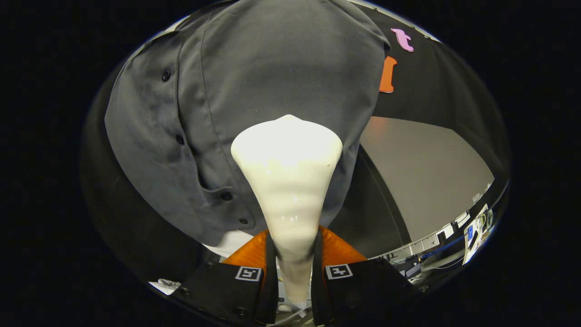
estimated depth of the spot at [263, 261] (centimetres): 8.1
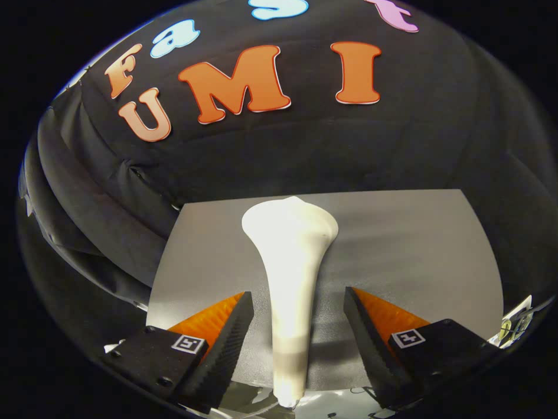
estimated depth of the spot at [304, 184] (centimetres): 92.9
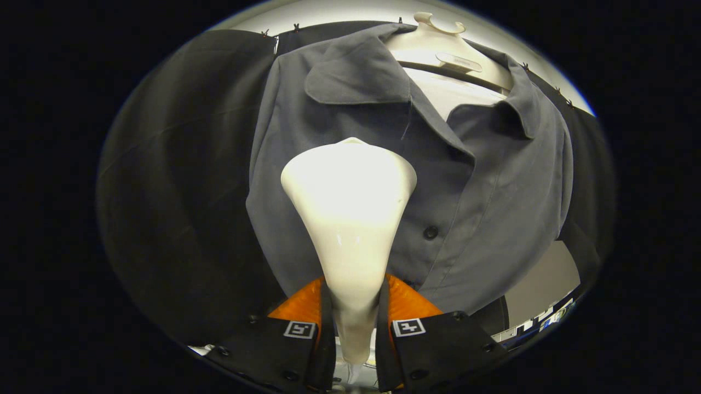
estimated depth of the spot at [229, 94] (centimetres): 45.4
